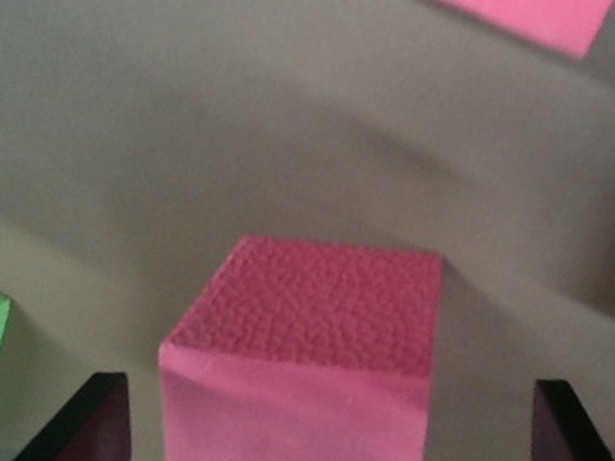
Determine the displacement, expressed in the gripper frame, that brings the fingertips to the pink block at (296, 366). [centimeters]
0.6 centimeters to the left, 1.8 centimeters up, 1.7 centimeters back
